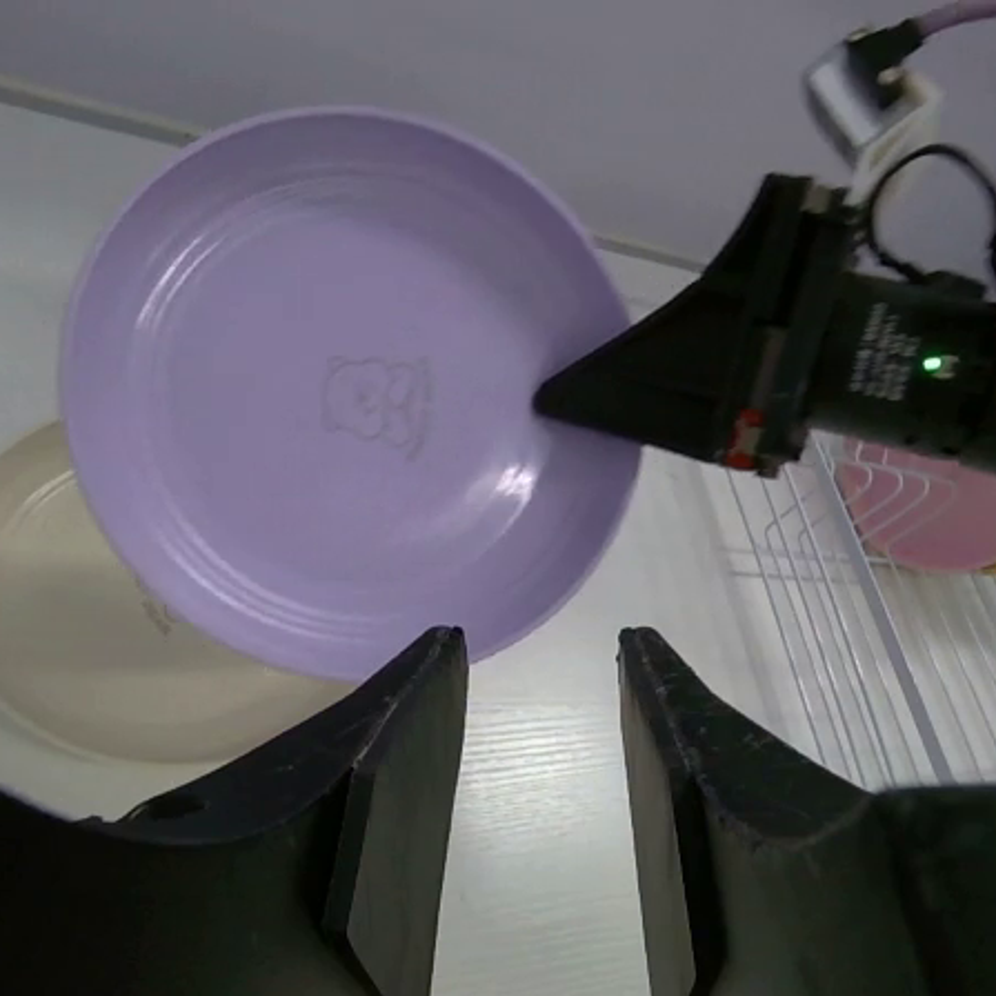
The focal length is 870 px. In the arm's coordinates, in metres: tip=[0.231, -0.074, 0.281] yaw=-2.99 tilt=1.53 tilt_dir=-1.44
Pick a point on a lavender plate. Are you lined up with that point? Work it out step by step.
Lavender plate: at (316, 323)
Spot straight below the gripper: (265, 951)
Offset right in the image ≈ -0.046 m (measured parallel to the ground, though from here the point appears right of the landing spot)
Offset up in the image ≈ 0.164 m
Image right, in the arm's axes = (cos(yaw), sin(yaw)) = (cos(-2.99), sin(-2.99)) = (-0.989, -0.151)
Image up, in the arm's axes = (-sin(yaw), cos(yaw)) = (0.151, -0.989)
Move = offset right * image right + offset up * image up = -0.046 * (-0.989, -0.151) + 0.164 * (0.151, -0.989) = (0.070, -0.155) m
Target = tip + move = (0.231, -0.074) + (0.070, -0.155) = (0.301, -0.229) m
Length of the move = sqrt(0.070^2 + (-0.155)^2) = 0.170 m
Lined up (within 0.02 m)? 0.170 >= 0.02, so no
